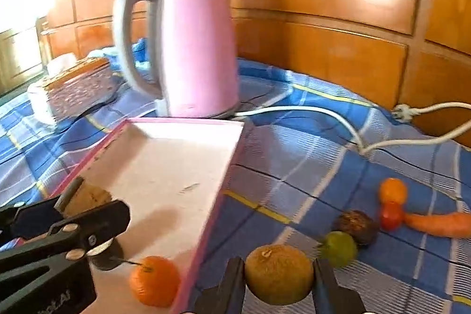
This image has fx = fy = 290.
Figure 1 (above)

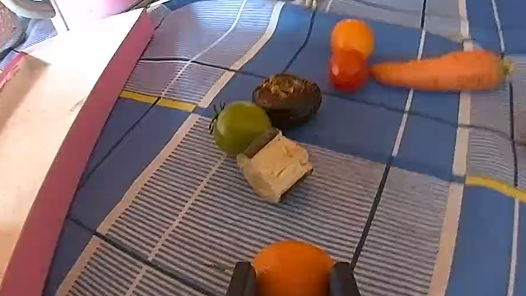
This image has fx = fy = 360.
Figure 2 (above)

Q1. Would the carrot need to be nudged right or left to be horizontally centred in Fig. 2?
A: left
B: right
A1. A

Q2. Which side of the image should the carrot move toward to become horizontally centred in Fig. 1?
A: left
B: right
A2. A

